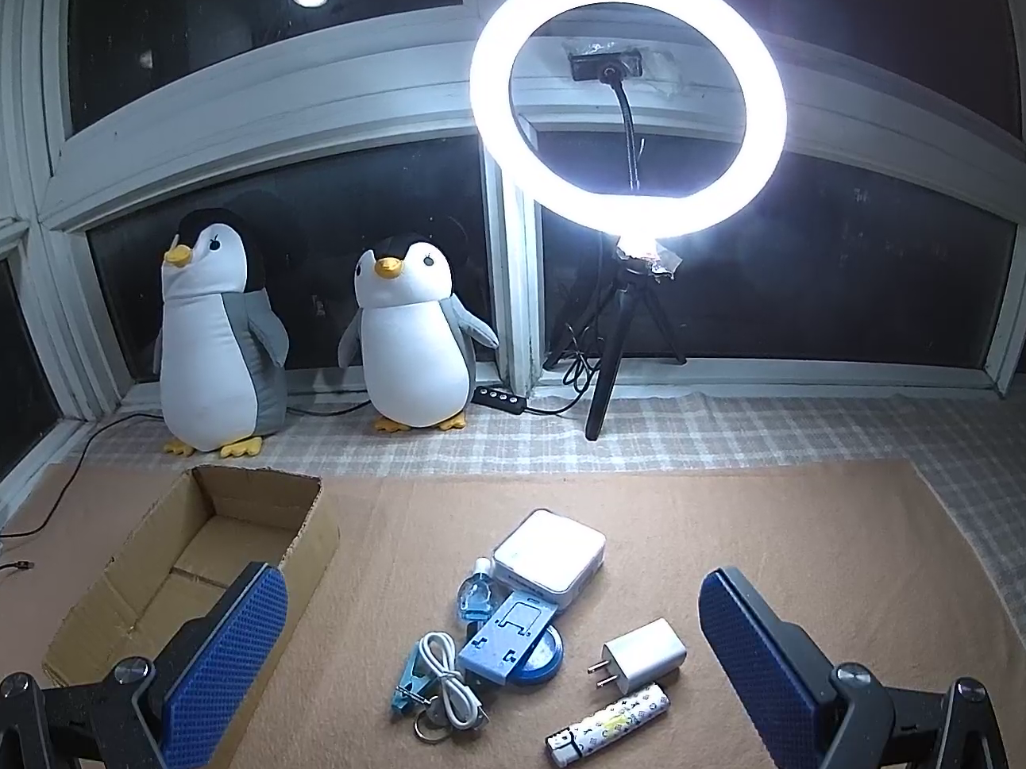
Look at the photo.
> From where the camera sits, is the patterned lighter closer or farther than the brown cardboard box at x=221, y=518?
Closer
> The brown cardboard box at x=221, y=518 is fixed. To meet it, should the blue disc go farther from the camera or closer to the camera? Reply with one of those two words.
Farther
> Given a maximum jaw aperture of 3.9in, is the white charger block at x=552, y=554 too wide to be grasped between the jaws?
No
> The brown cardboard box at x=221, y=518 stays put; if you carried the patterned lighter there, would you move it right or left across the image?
Left
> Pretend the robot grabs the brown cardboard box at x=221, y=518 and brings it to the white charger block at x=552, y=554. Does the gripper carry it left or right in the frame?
Right
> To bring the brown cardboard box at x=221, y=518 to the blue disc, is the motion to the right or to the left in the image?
Right
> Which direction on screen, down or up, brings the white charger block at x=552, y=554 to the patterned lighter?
Down
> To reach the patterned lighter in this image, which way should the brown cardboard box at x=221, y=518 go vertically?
Down
